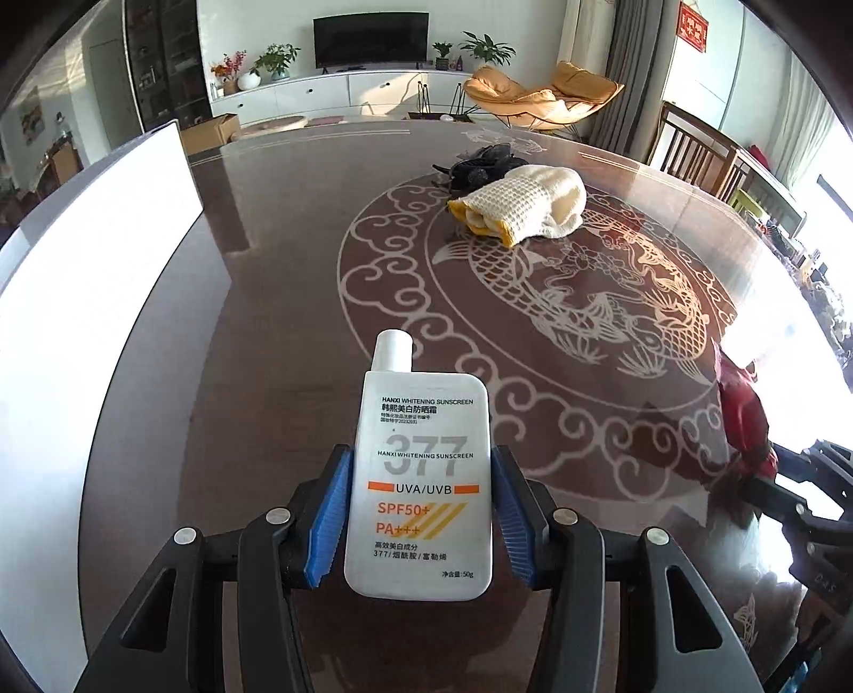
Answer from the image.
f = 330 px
Q1. Please say whether the white bottle is too wide for gripper fingers that open to 0.02 m. Answer yes or no.
A1. Yes.

Q2. How does the cream knitted cloth at <534, 200> compare with the white bottle in distance from the camera? Answer farther or closer.
A2. Farther.

Q3. With respect to the image's vertical axis, is the cream knitted cloth at <534, 200> displaced down or up from the white bottle?
A3. Up.

